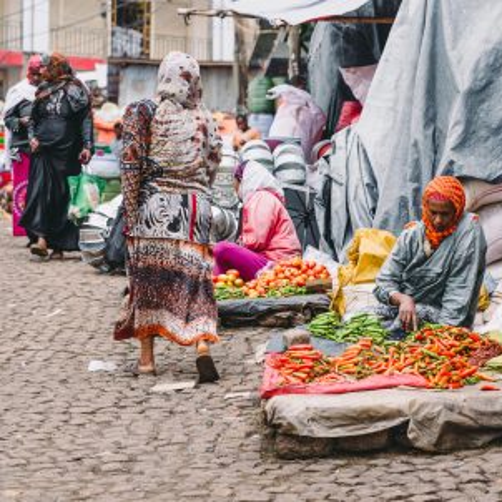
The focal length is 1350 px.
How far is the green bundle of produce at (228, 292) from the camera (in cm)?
943.8
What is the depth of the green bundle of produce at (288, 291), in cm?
932.0
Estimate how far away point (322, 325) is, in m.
7.516
